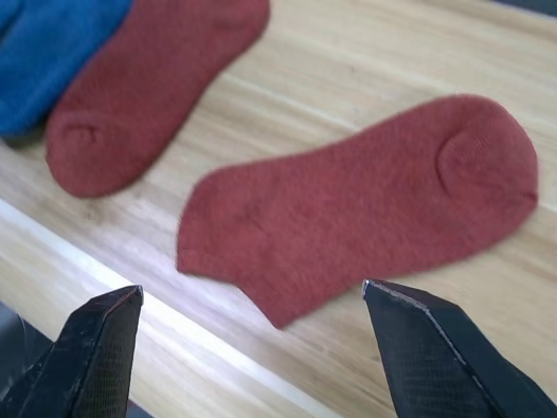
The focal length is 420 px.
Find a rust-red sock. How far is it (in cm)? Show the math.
Position in the image: (431, 185)
Endpoints: (181, 271), (535, 153)
Size in pixels = √((535 − 181)² + (271 − 153)²) = 373 px
True size ≈ 18.4 cm
Distance = focal length × true size / size in pixels = 420 × 18.4 / 373 = 20.7 cm
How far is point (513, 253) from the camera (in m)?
0.198
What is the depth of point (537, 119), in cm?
21.3
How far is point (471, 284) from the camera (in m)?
0.197
